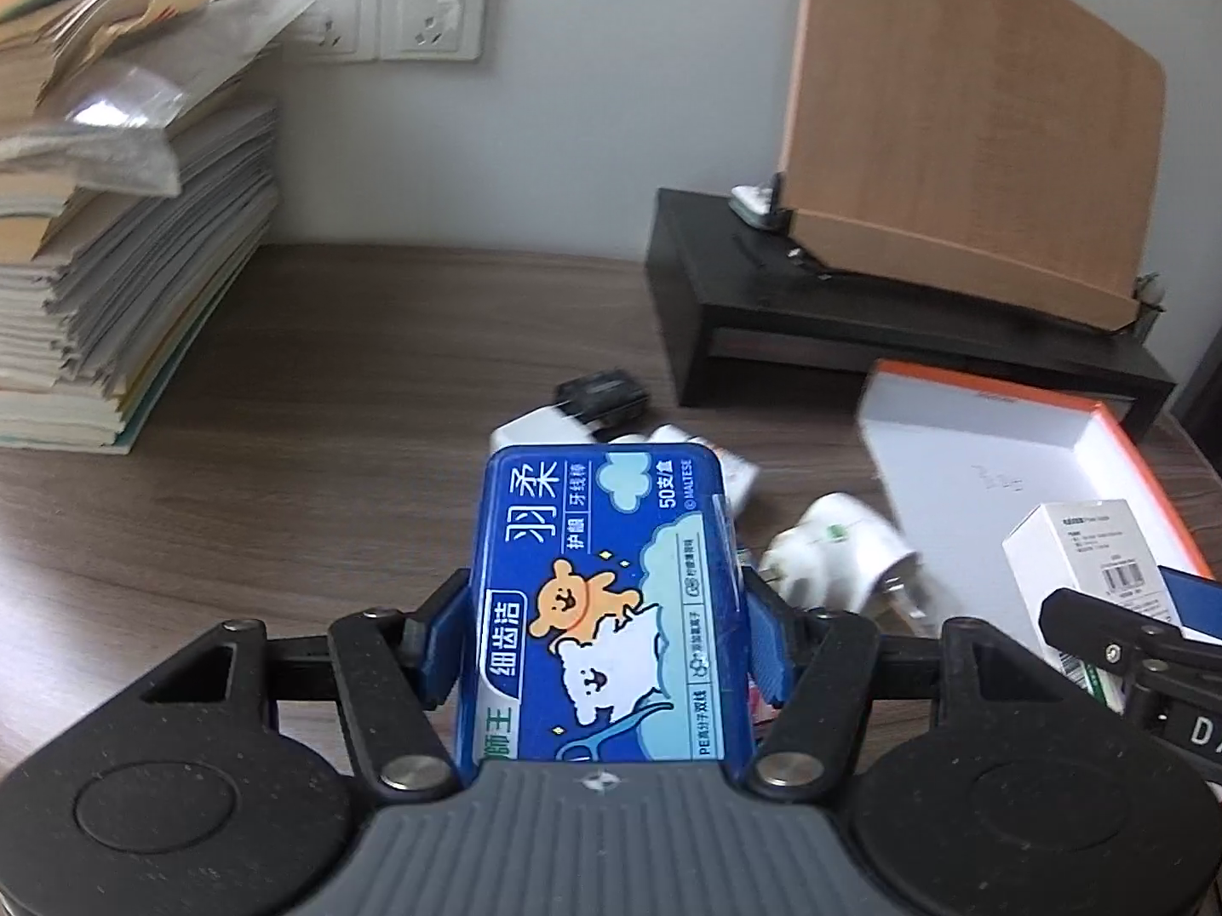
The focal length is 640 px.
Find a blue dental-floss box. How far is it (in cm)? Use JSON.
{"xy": [610, 649], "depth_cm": 11.9}
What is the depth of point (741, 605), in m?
0.126
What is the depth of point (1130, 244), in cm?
41.3
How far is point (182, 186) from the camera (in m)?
0.322
